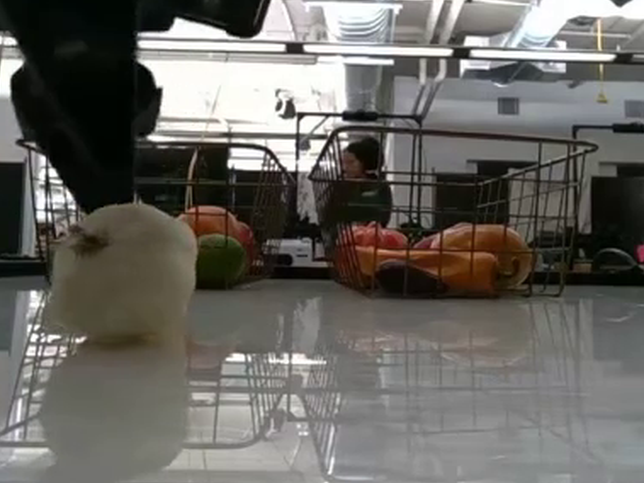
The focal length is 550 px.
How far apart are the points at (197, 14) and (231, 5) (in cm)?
1.8
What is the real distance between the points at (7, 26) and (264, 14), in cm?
11.1
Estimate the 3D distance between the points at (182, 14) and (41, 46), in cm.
10.4
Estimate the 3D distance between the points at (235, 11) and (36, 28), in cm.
10.6
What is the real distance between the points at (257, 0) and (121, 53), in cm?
9.2
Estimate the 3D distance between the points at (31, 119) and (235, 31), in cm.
9.5
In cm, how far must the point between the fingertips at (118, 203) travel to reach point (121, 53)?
5.3
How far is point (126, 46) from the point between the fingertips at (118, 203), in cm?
5.5
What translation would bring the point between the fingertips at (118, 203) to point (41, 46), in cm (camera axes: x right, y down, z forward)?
-0.7, -4.5, -3.3
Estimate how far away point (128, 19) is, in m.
0.17
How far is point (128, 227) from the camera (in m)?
0.22
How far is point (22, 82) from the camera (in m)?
0.25
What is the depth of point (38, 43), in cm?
16.0
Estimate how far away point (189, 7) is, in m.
0.25
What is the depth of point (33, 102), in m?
0.23
